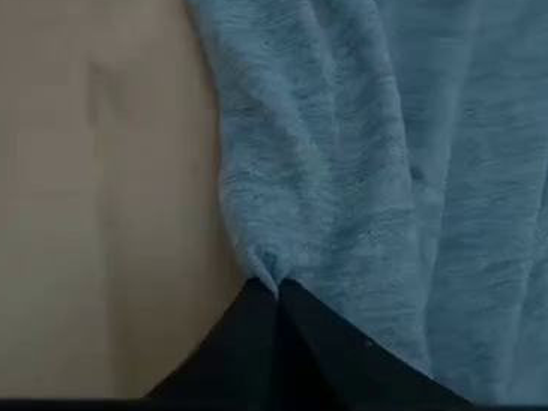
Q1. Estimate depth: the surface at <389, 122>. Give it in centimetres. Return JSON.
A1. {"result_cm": 14.2}

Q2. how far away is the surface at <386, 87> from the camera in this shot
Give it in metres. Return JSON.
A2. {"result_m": 0.144}

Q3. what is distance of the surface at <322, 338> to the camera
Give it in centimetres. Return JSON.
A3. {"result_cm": 7.7}

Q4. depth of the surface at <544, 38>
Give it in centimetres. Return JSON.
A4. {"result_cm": 16.9}

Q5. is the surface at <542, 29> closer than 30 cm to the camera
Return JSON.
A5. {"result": true}

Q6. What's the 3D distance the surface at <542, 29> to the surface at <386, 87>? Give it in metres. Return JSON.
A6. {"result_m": 0.066}

